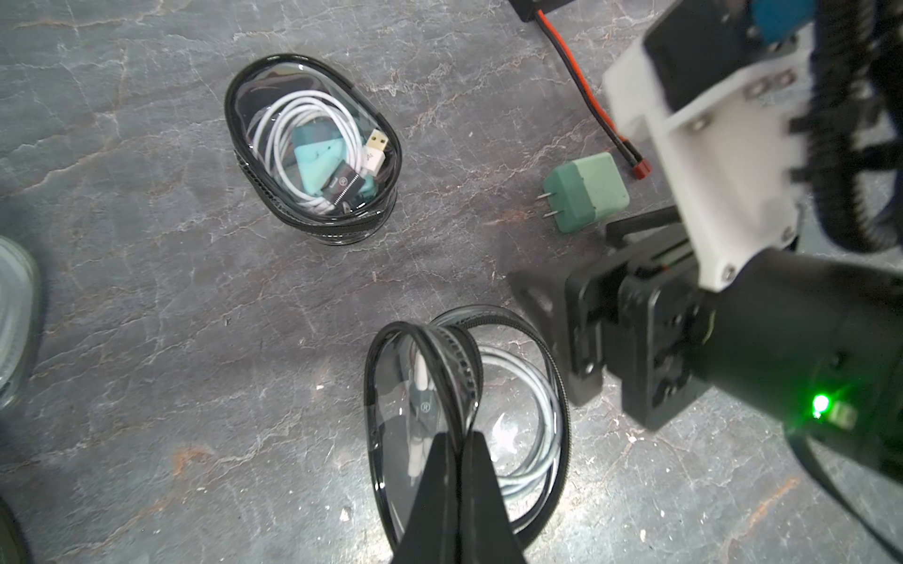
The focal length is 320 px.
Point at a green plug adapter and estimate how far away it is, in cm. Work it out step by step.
Pixel: (584, 191)
Endpoints: (568, 162), (593, 222)
Span in the image = √((593 − 568)² + (222 − 162)²) = 65 px
True span ≈ 4.2 cm
Depth = focal length × true span ÷ span in the image = 320 × 4.2 ÷ 65 = 20.7 cm
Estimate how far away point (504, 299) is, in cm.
21.9
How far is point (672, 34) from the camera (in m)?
0.106
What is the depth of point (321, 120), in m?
0.185
